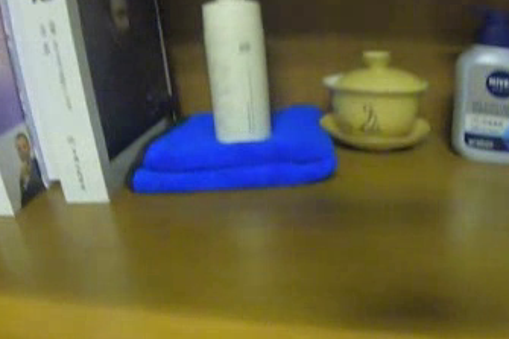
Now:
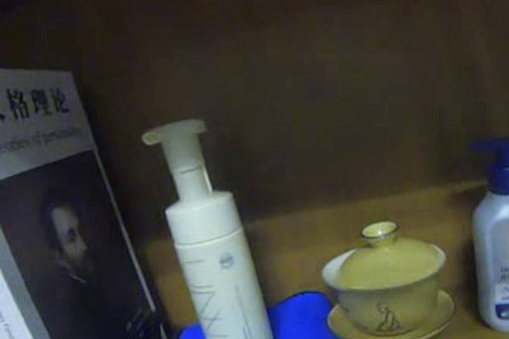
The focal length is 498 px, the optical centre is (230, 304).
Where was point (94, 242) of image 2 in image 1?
[136, 26]
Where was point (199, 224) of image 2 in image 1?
[228, 18]
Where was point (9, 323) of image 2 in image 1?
[62, 53]
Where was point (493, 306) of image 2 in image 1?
[462, 133]
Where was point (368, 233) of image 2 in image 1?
[366, 56]
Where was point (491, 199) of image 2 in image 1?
[473, 48]
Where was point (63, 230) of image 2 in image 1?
[115, 7]
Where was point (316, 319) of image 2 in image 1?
[310, 120]
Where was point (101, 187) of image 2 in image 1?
out of view
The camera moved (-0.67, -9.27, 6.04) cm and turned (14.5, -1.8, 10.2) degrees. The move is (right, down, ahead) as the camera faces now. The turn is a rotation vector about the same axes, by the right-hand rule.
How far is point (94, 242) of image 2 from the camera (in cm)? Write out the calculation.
In image 1: (136, 26)
Lens distortion: too large to triangulate
Depth by eye ~ 31.2 cm
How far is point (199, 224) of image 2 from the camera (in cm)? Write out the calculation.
In image 1: (228, 18)
Lens distortion: too large to triangulate
Depth by eye ~ 27.8 cm
